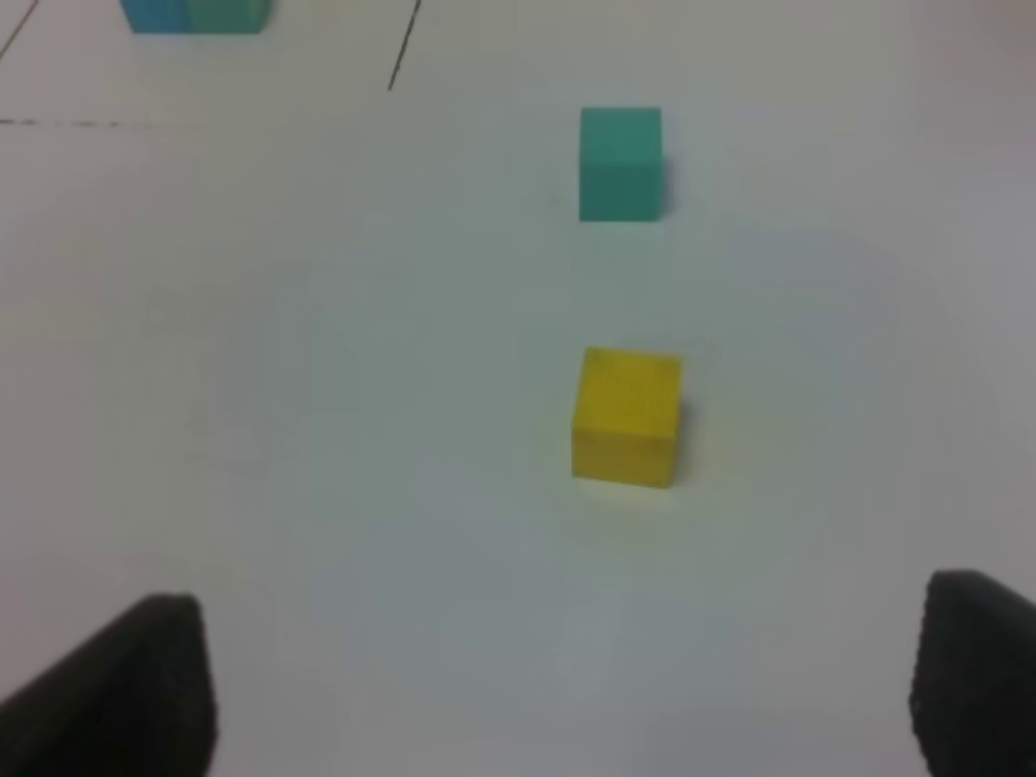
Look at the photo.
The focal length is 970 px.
Input: Estimate how far from the lens the yellow cube at column 627, row 415 is. Report lengths in m.
Output: About 0.370 m.
Input: Tell me if the yellow cube at column 627, row 415 is wider than 0.021 m. Return a boolean.
Output: True
Input: What is the depth value of the teal-green cube at column 619, row 161? Report lengths in m.
Output: About 0.459 m.
